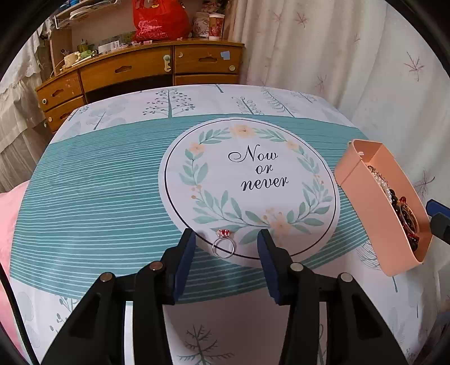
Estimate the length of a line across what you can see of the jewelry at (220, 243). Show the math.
Actual size ~ 1.7 cm
Opposite edges: (213, 243), (235, 243)
Size in the image = 235 - 213 = 22 px
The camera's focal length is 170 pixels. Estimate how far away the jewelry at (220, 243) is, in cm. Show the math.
Depth = focal length * actual size / size in the image = 170 * 1.7 / 22 = 13.1 cm
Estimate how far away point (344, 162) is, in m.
0.169
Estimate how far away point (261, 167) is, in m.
0.180
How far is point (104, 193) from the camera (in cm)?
14.1
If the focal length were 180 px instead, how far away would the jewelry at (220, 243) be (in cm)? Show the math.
Depth = focal length * actual size / size in the image = 180 * 1.7 / 22 = 13.9 cm
